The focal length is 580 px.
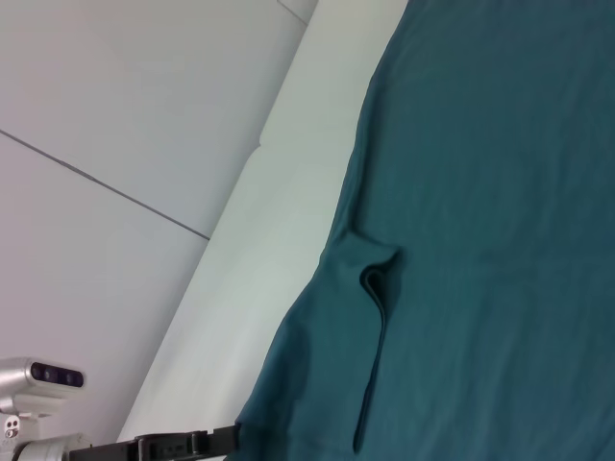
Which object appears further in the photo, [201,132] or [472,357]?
[201,132]

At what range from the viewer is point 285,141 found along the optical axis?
779mm

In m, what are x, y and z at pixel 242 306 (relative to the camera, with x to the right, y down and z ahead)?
(-0.081, 0.085, 0.666)

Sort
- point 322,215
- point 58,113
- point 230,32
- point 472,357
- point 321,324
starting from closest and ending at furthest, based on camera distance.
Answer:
point 472,357, point 321,324, point 322,215, point 58,113, point 230,32

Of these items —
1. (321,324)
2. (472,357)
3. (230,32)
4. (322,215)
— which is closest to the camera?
(472,357)

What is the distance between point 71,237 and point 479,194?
1.785ft

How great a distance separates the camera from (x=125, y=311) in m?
0.794

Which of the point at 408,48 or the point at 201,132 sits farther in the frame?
the point at 201,132

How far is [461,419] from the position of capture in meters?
0.367

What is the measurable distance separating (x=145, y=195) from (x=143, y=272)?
0.106 m

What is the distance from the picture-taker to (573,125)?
40.0 centimetres

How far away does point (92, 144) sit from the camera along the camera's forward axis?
0.769m

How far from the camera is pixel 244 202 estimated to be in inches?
31.56

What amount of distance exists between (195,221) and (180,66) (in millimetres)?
218

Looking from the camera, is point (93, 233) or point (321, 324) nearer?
point (321, 324)

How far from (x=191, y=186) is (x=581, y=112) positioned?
564 mm

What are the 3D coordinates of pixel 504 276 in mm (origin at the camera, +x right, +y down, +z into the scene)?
(127, 29, 389)

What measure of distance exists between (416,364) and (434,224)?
115mm

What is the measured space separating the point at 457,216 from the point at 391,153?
0.438ft

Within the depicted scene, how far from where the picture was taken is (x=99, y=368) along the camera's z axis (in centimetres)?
77.9

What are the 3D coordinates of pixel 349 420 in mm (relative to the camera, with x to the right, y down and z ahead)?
(27, 142, 443)

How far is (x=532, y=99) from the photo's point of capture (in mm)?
441

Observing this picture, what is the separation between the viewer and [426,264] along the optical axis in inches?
17.86
